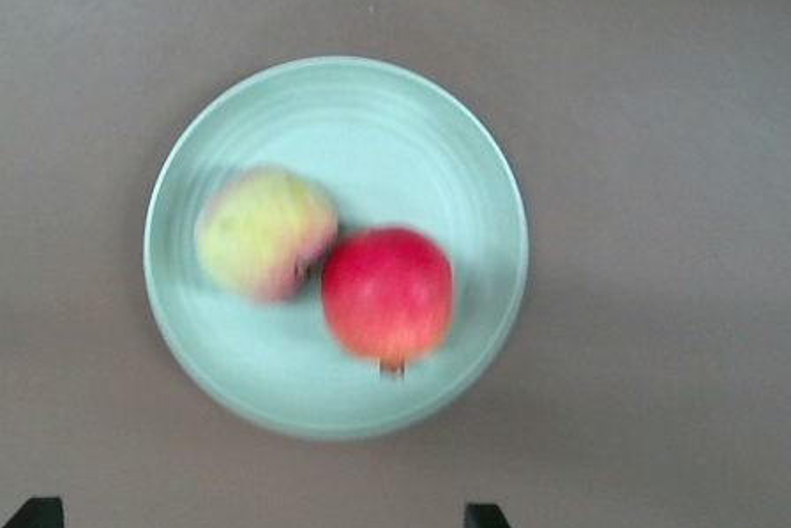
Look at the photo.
The camera depth at the green plate is 41.2 centimeters.
The real width of the green plate is roughly 22.7 centimeters.
